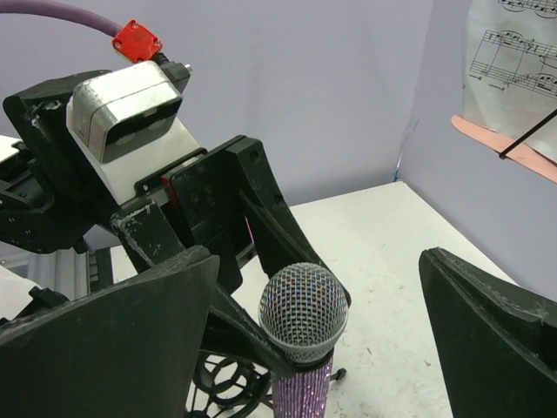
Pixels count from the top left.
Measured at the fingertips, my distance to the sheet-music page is 0.21 meters.
